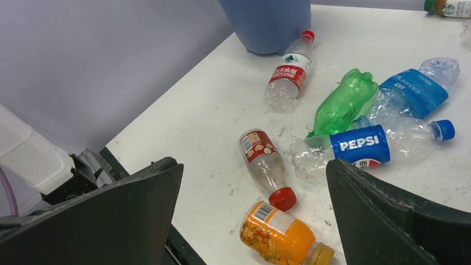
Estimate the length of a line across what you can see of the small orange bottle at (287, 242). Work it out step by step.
Actual size ≈ 11.6 cm
Edges: (244, 220), (329, 264)
Size in pixels = √((329 − 244)² + (264 − 220)²) = 96 px
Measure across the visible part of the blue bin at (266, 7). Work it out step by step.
Actual size ≈ 20.3 cm
Edges: (228, 18), (310, 18)
Size in pixels = 310 − 228 = 82 px
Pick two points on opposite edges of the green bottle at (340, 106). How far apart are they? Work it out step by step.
Actual size ≈ 5.9 cm
Edges: (328, 96), (355, 118)
Size in pixels = √((355 − 328)² + (118 − 96)²) = 35 px
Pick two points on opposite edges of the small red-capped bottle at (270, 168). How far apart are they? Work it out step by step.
Actual size ≈ 5.3 cm
Edges: (252, 176), (283, 163)
Size in pixels = √((283 − 252)² + (176 − 163)²) = 34 px
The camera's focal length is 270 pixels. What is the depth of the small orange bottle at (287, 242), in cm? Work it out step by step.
Depth = focal length × actual size / size in pixels = 270 × 11.6 / 96 = 32.6 cm
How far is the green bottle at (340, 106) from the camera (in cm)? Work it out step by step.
Depth = focal length × actual size / size in pixels = 270 × 5.9 / 35 = 45.5 cm
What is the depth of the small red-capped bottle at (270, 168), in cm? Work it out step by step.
Depth = focal length × actual size / size in pixels = 270 × 5.3 / 34 = 42.1 cm
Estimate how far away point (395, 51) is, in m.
0.556
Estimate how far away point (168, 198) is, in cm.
12.9
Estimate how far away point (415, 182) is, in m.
0.372
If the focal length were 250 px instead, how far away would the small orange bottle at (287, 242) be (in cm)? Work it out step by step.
Depth = focal length × actual size / size in pixels = 250 × 11.6 / 96 = 30.2 cm
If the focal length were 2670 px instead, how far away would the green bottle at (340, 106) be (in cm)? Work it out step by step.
Depth = focal length × actual size / size in pixels = 2670 × 5.9 / 35 = 450.1 cm
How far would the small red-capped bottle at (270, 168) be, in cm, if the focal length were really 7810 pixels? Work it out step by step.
Depth = focal length × actual size / size in pixels = 7810 × 5.3 / 34 = 1217.4 cm
